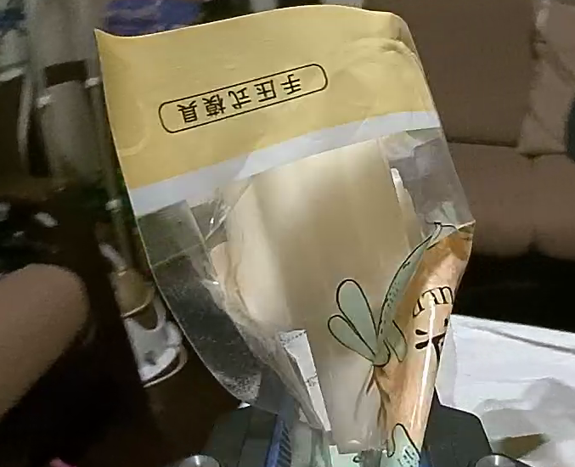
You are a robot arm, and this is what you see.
I want to know how far the snack bag at (297, 233) is from the camera. No need to be exact. Say it as you would aloud.
nine centimetres
Depth difference? the spot at (429, 58) vs. the spot at (233, 30). No need to be exact. Say it as you would aloud.
one hundred fifty-three centimetres
At what distance from the camera does the spot at (486, 96) appear? No need to be exact. Say it as you would aloud.
one hundred fifty-five centimetres
depth of the spot at (553, 46) relative to the spot at (399, 459), how much more
No need to be exact. Say it as you would aloud.
one hundred twenty-nine centimetres
what depth is the spot at (363, 286) at
No need to be exact. Say it as you would aloud.
ten centimetres
